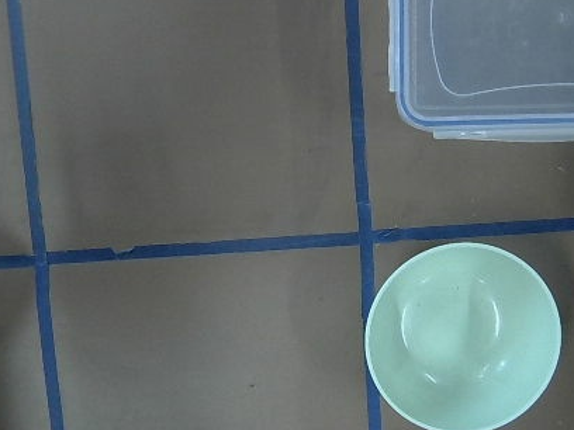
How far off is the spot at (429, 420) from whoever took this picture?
Approximately 44.2 cm.
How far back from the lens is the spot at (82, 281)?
Approximately 49.8 cm.
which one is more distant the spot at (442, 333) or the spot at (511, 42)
The spot at (442, 333).
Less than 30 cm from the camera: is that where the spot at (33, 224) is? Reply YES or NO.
NO.
